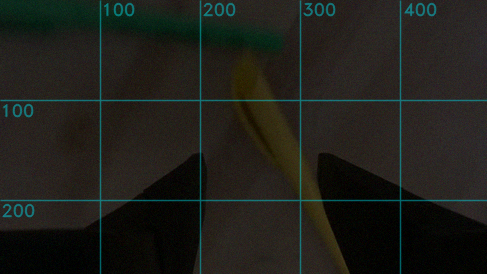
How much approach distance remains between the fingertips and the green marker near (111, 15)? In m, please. Roughly 0.013m.
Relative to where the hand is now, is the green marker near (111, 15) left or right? Left.
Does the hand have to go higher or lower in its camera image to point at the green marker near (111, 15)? Up.
